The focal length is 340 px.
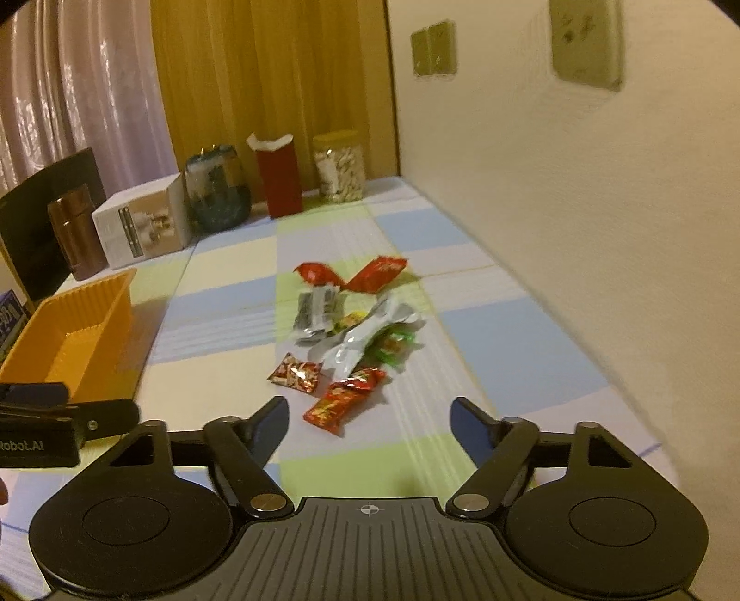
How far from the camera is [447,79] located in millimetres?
426

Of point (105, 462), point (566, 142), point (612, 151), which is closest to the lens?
point (105, 462)

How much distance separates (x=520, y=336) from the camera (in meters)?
0.323

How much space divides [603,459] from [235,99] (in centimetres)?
79.4

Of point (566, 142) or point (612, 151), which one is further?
point (566, 142)

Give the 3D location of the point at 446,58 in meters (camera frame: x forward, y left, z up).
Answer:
(0.395, -0.116, 0.387)

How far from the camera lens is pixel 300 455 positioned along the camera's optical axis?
9.77 inches

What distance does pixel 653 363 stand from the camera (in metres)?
0.208

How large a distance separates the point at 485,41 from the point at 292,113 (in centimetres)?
46.6

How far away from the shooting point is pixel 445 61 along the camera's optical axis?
1.323 ft

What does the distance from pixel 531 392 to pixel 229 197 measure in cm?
60.6

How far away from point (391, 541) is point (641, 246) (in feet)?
0.904

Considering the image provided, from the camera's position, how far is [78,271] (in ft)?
1.820

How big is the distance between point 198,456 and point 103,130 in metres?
1.845

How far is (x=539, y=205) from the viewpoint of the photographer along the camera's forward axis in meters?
0.324

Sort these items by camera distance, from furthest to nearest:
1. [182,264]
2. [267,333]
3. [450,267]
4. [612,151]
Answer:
1. [182,264]
2. [450,267]
3. [267,333]
4. [612,151]

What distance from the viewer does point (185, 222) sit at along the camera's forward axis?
24.08 inches

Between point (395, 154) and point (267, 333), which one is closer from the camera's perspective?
point (267, 333)

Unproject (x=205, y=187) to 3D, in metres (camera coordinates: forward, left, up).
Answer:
(0.577, 0.311, 0.252)

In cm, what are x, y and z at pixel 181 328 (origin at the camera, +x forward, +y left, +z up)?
(39.8, 23.7, -1.2)

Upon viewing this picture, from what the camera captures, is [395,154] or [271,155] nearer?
[271,155]

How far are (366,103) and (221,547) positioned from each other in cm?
79.9

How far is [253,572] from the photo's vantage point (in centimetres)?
3.9
